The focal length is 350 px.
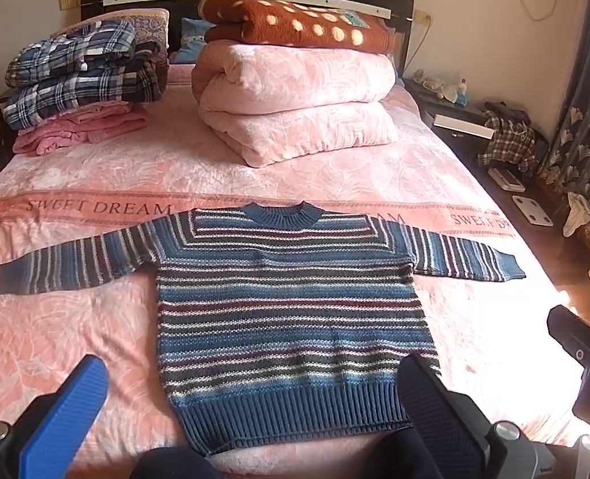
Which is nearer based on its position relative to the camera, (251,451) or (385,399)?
(251,451)

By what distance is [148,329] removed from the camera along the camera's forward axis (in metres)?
0.554

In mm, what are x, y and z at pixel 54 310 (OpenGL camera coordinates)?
(-447, -129, -536)

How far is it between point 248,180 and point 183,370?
0.578 metres

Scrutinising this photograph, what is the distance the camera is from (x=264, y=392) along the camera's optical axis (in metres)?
0.501

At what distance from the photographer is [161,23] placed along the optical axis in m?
1.294

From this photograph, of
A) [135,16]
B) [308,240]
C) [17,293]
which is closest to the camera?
[17,293]

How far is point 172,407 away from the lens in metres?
0.447

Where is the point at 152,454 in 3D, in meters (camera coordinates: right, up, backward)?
(-0.188, -0.294, -0.387)

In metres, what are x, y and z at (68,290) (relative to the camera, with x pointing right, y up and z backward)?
(-0.439, -0.096, -0.576)

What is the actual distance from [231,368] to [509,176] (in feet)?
8.656

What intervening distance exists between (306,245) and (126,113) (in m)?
0.801

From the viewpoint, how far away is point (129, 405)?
0.439 meters

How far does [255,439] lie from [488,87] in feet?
8.889

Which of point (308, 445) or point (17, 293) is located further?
point (17, 293)

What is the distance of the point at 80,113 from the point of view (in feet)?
3.169

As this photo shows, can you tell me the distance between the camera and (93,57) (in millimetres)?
854

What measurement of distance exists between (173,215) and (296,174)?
1.272 ft

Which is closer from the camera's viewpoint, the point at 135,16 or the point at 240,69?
the point at 240,69

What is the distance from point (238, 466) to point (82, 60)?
1.136 meters

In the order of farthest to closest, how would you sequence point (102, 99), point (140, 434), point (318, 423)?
point (102, 99) → point (318, 423) → point (140, 434)

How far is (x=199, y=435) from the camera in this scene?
16.81 inches

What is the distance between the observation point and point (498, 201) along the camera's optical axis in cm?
208.1
